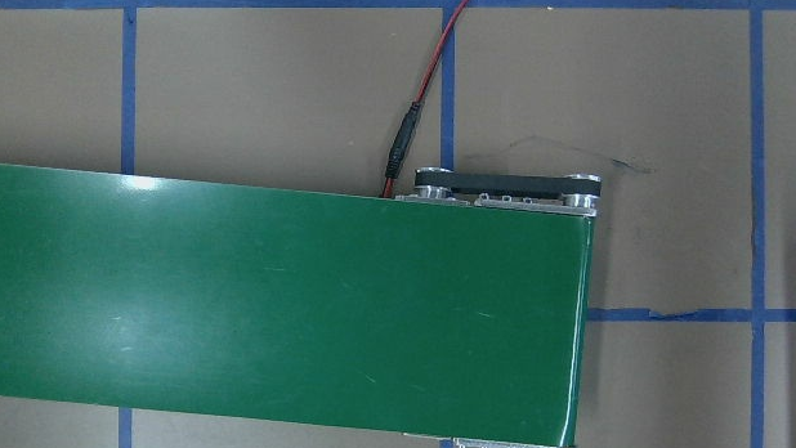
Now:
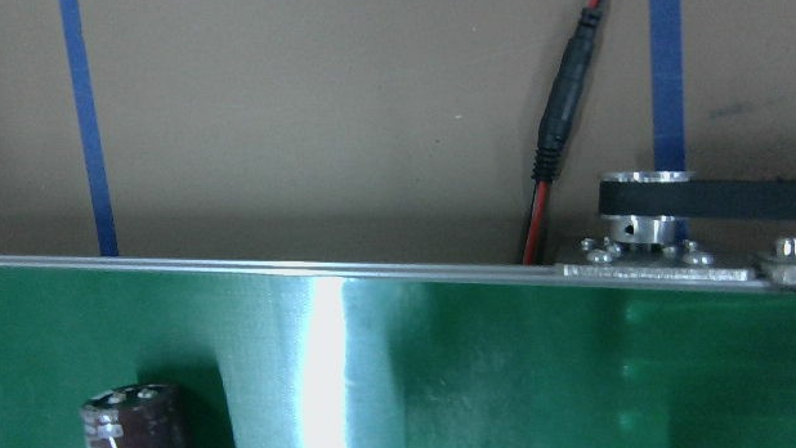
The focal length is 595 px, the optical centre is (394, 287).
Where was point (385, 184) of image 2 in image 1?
[309, 172]
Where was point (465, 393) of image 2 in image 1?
[353, 251]
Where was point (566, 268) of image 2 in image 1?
[400, 196]
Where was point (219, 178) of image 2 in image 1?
[211, 158]
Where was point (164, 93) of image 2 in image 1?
[183, 107]
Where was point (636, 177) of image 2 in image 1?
[433, 169]
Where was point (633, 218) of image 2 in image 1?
[429, 186]
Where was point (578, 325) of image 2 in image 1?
[404, 220]
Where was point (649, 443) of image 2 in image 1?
[430, 274]
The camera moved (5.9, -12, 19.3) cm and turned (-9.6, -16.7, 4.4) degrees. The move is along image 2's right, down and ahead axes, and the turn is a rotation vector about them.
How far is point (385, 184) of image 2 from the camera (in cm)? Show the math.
In image 1: (309, 172)
Lens distortion: small
Corrected for the turn = (309, 172) rotated by (9.6, 16.7, -4.4) degrees = (471, 64)
Shift in y = 64 - 184 = -120 px
Pixels from centre = 64 - 287 = -223 px
Depth = (focal length · move down - pixels from centre · move ahead) / shift = (595 · (-12) - (-223) · 19.3) / (-120) = (-7140 - (-4303.9)) / (-120) = -2836.1 / (-120) = 23.6 cm
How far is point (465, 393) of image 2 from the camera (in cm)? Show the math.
In image 1: (353, 251)
Lens distortion: small
Corrected for the turn = (353, 251) rotated by (9.6, 16.7, -4.4) degrees = (523, 143)
Shift in y = 143 - 393 = -250 px
Pixels from centre = 143 - 287 = -144 px
Depth = (focal length · move down - pixels from centre · move ahead) / shift = (595 · (-12) - (-144) · 19.3) / (-250) = (-7140 - (-2779.2)) / (-250) = -4360.8 / (-250) = 17.4 cm
